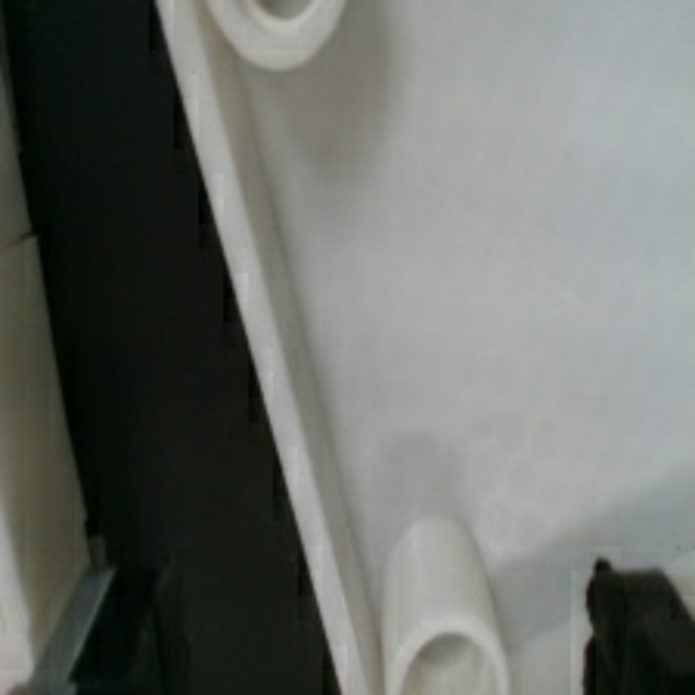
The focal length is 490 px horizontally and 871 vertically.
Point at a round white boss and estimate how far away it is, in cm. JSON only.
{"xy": [435, 622], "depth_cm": 12.3}
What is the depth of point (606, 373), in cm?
14.0
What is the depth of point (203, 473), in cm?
14.6
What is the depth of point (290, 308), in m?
0.13
